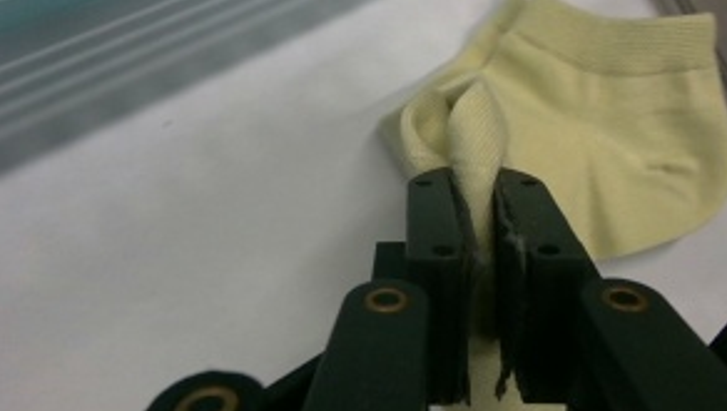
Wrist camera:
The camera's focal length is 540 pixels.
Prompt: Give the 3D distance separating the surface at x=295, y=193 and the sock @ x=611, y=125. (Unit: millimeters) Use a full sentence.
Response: The straight-line distance between the surface at x=295, y=193 and the sock @ x=611, y=125 is 107 millimeters.

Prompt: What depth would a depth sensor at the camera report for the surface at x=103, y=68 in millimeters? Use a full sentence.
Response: The estimated depth of the surface at x=103, y=68 from the camera is 153 millimeters.

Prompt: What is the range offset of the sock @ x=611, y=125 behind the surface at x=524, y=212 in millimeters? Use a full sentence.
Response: How much farther the sock @ x=611, y=125 is than the surface at x=524, y=212 from the camera: 90 millimeters.

